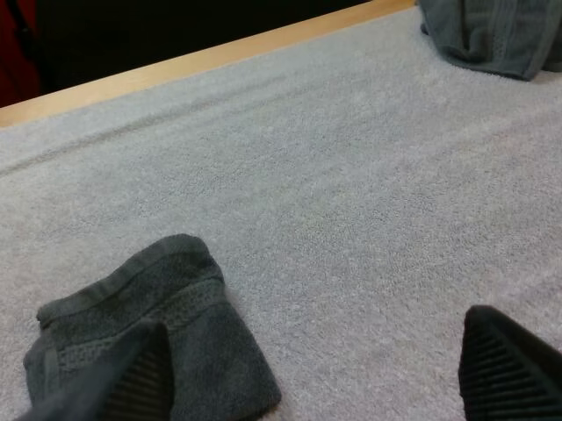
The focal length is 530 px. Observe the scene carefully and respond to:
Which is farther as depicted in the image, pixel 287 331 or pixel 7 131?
pixel 7 131

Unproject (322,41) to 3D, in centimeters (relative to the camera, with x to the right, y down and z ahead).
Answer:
(3.7, -21.9, 65.8)

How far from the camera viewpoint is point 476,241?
407 millimetres

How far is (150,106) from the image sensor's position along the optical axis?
0.603 meters

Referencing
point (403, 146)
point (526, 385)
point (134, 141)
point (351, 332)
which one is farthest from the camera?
point (134, 141)

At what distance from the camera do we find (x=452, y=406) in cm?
32.0

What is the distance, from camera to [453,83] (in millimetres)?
559

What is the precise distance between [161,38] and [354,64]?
437 millimetres

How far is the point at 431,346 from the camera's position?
349 millimetres

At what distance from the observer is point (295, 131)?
0.538 m

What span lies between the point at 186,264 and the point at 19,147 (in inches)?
12.35

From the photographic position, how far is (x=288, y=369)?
0.351 meters

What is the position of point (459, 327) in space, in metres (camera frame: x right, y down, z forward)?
(0.111, 0.071, 0.356)

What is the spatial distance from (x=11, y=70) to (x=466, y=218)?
951mm

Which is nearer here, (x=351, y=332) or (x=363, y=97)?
(x=351, y=332)

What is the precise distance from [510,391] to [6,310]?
1.385 feet

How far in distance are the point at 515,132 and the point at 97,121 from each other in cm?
43.1

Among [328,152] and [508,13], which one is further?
[508,13]

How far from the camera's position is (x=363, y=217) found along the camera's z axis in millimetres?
440

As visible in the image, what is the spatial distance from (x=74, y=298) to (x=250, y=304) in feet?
0.401

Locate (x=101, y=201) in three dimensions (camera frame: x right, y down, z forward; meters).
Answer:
(-0.177, -0.018, 0.498)

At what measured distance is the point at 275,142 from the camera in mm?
529

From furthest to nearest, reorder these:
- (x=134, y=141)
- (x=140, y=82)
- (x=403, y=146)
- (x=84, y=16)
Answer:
(x=84, y=16)
(x=140, y=82)
(x=134, y=141)
(x=403, y=146)
